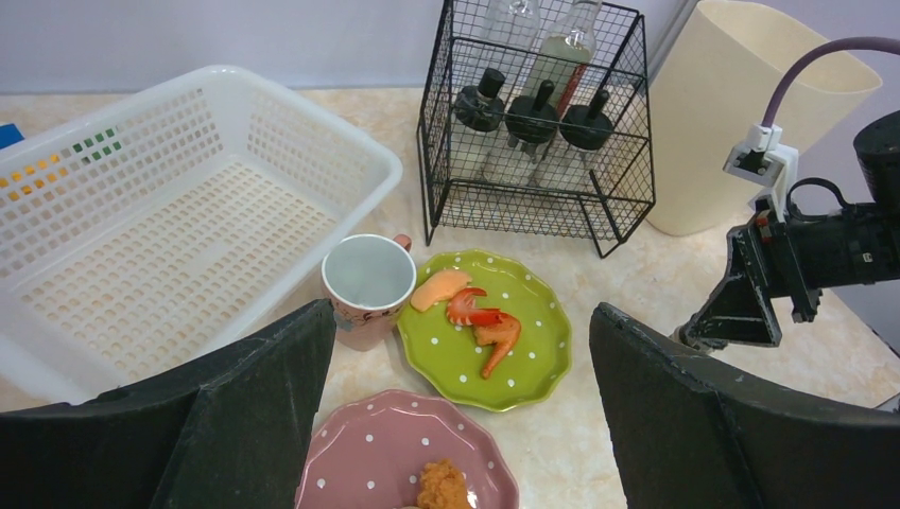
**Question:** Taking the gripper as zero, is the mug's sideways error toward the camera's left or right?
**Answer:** left

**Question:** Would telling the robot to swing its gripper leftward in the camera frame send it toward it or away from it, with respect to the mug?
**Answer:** toward it

